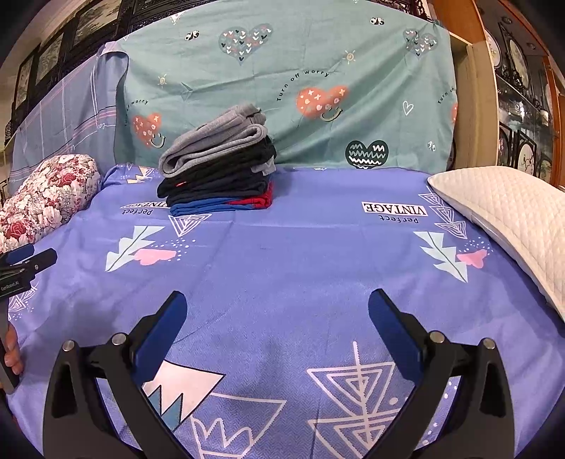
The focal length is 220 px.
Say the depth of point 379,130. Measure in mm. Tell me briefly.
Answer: The camera is 580 millimeters from point 379,130.
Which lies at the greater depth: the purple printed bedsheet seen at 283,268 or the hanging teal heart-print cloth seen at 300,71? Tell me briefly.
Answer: The hanging teal heart-print cloth is deeper.
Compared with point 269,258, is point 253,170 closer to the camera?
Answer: no
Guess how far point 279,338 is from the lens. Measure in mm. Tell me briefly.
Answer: About 200 millimeters.
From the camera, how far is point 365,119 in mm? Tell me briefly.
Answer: 559 millimeters.
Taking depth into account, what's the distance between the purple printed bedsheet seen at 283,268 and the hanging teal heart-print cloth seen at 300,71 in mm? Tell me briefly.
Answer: 550 millimeters
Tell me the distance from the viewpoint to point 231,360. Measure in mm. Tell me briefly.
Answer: Around 175 millimeters.
